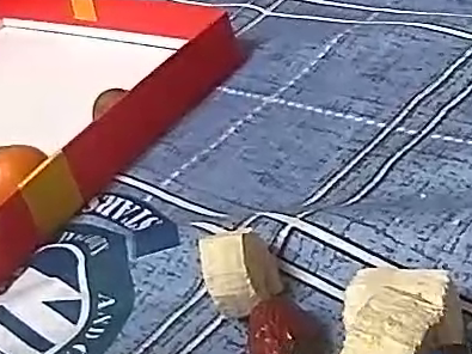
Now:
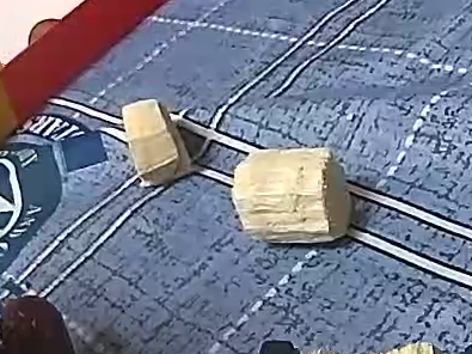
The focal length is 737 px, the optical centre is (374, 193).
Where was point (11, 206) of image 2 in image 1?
[79, 296]
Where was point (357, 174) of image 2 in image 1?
[466, 285]
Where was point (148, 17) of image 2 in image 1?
[218, 88]
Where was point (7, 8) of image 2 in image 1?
[60, 65]
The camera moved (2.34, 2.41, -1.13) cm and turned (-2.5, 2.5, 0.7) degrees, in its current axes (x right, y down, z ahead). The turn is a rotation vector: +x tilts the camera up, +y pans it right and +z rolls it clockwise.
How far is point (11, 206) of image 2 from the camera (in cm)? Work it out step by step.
Same point in image 1: (79, 296)
Lens distortion: too large to triangulate
Depth ≈ 25.6 cm
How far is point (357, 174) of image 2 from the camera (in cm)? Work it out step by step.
Same point in image 1: (466, 285)
Lens distortion: small
With the camera's turn undone = (466, 285) rotated by (2.5, -2.5, -0.7) degrees = (434, 251)
Shift in x = 434 - 357 = 77 px
Pixels from centre = 434 - 374 = 60 px
Depth = (focal length · move right - pixels from centre · move ahead) / shift = (737 · 2.34 - 60 · (-1.13)) / 77 = (1724.58 - (-67.8)) / 77 = 1792.38 / 77 = 23.3 cm
